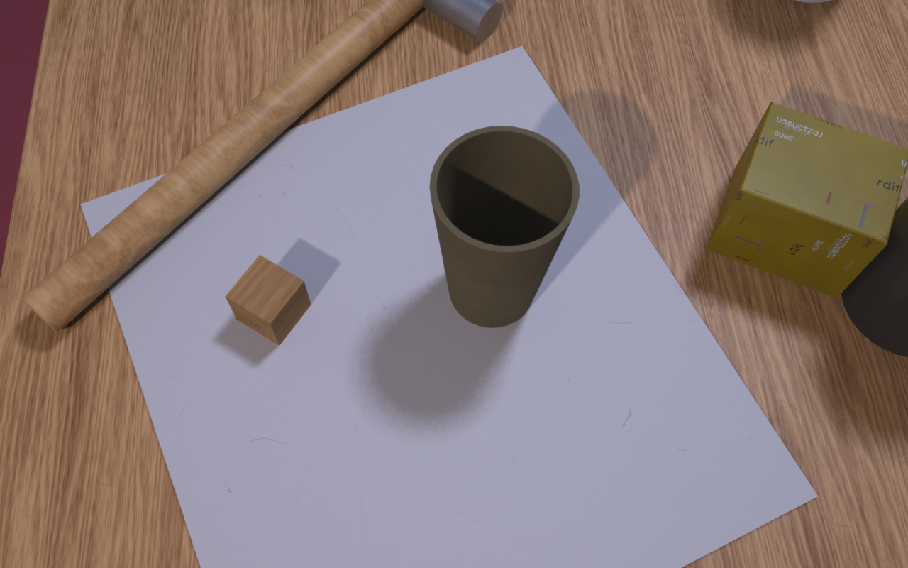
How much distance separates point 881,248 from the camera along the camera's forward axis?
424mm

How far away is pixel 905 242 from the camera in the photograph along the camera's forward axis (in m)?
0.410

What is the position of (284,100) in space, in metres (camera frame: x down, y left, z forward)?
(-0.105, 0.098, 0.498)

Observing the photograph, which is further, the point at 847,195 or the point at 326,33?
the point at 326,33

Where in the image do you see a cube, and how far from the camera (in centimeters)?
(269,299), 43.4 centimeters

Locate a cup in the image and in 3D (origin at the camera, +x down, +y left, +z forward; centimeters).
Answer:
[500, 209], at (-3.8, -2.4, 44.3)

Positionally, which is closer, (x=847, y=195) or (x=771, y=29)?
(x=847, y=195)

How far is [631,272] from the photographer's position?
1.566 feet

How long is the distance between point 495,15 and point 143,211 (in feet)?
0.804

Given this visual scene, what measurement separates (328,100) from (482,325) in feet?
0.579

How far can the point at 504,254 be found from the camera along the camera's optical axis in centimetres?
36.9

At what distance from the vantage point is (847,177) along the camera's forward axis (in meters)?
0.435

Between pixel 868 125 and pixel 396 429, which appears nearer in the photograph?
pixel 396 429

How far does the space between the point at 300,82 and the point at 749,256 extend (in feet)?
0.895

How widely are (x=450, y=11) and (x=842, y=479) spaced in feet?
1.138

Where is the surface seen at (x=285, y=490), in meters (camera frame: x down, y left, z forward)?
(0.100, 0.082, 0.420)

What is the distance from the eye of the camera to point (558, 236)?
1.225 feet

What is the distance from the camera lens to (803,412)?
0.444m

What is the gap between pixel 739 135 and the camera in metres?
0.523
